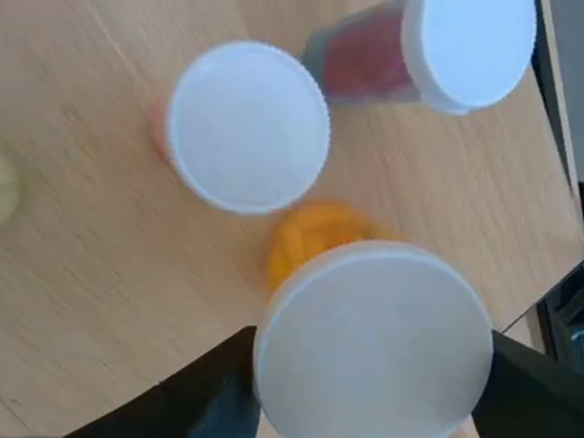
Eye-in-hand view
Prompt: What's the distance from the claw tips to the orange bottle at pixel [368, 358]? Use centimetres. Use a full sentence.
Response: Measured at the fingertips, my distance to the orange bottle at pixel [368, 358] is 2.3cm.

